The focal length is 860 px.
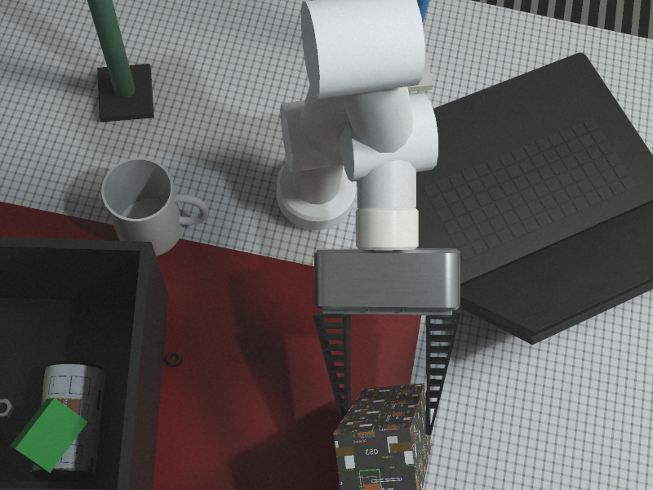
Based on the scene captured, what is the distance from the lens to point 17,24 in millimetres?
1190

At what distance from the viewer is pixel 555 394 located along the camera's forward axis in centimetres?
103.9

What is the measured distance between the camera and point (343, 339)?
2.797ft

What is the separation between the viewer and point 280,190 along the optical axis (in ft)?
3.545

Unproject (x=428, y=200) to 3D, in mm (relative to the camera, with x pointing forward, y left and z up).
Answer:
(1113, -132, 57)

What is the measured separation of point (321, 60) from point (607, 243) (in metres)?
0.530

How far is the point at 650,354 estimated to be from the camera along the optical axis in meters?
1.066

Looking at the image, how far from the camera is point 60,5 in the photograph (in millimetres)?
1207

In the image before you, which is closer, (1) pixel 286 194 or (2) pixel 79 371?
(2) pixel 79 371

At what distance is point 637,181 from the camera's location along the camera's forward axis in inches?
45.01

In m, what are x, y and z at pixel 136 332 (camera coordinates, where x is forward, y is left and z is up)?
(0.861, 0.189, -0.087)

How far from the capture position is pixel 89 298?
103.7cm

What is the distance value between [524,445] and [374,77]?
0.536 meters

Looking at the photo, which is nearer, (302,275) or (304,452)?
(304,452)

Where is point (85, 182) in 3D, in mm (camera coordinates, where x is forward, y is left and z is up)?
(1106, 308, 80)

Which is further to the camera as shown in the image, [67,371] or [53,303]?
[53,303]

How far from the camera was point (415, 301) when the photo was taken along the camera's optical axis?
83.2 cm

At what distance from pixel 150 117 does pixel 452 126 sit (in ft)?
1.318

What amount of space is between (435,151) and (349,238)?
0.290m

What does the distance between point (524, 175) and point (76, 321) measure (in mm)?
597

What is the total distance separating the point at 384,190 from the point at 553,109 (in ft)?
1.484
